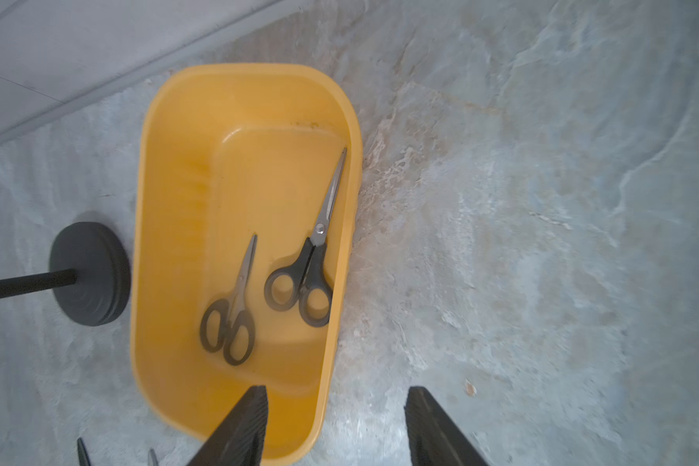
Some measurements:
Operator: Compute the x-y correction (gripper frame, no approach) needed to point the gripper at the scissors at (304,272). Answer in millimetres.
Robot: left 29, then down 33
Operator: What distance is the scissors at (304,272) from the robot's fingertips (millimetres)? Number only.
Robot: 142
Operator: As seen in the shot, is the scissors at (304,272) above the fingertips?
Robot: yep
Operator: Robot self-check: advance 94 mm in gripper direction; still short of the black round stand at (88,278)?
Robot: yep
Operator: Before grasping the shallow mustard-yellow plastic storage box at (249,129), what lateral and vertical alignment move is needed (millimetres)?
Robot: left 82, then up 71
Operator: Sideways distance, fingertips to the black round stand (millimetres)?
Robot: left 279
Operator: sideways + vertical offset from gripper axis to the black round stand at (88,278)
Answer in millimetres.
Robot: left 279, then down 72
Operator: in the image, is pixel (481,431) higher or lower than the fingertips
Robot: lower
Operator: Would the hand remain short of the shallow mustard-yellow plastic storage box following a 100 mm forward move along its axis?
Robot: yep
